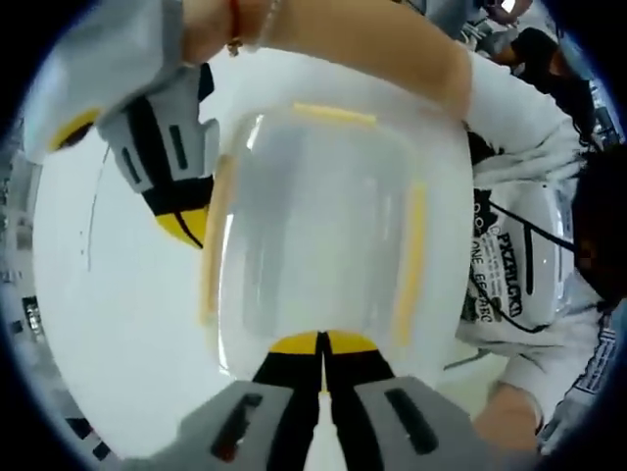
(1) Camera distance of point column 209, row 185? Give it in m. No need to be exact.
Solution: 0.11m.
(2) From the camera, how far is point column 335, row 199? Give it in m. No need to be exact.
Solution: 0.20m from the camera.
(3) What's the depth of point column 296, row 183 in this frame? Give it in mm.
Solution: 197mm or so.
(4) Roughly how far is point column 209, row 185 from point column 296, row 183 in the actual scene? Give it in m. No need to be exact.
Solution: Close to 0.10m.
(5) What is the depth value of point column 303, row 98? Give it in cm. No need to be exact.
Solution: It's roughly 20cm from the lens.
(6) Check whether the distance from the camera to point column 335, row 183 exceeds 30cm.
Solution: No
